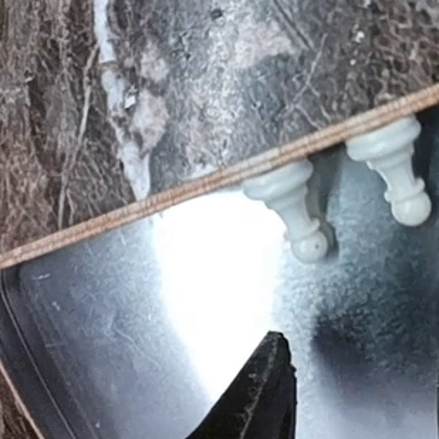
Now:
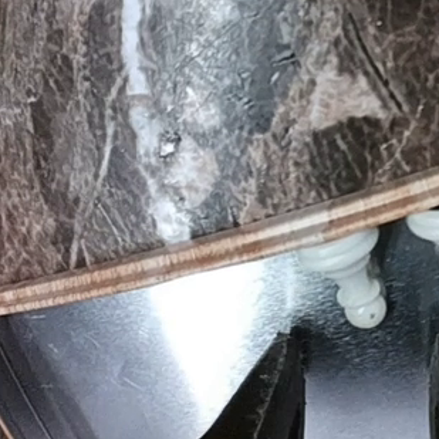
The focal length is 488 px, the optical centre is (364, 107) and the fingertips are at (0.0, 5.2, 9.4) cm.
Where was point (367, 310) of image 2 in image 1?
[310, 242]
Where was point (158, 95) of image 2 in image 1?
[122, 60]
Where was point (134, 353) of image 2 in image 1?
[124, 302]
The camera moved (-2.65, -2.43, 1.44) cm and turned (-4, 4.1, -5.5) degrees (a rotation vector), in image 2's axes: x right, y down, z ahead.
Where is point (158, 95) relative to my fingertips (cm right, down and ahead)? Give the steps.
Match in image 1: (122, 60)
Lens distortion: too large to triangulate
Depth by eye ≈ 9.6 cm
Right of the camera ≈ -4.3 cm
Down from the camera ≈ -0.3 cm
Offset = (right, down, depth) - fingertips = (-4.3, -0.3, 9.6) - (0.0, 5.2, 9.4) = (-4.3, -5.5, 0.2) cm
Between the fingers? no
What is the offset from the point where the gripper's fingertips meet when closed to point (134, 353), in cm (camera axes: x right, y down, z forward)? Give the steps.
Match in image 1: (124, 302)
Lens distortion: too large to triangulate
Depth by eye ≈ 9.6 cm
Right of the camera ≈ -5.4 cm
Down from the camera ≈ 5.8 cm
Offset = (right, down, depth) - fingertips = (-5.4, 5.8, 9.6) - (0.0, 5.2, 9.4) = (-5.4, 0.6, 0.2) cm
Between the fingers? no
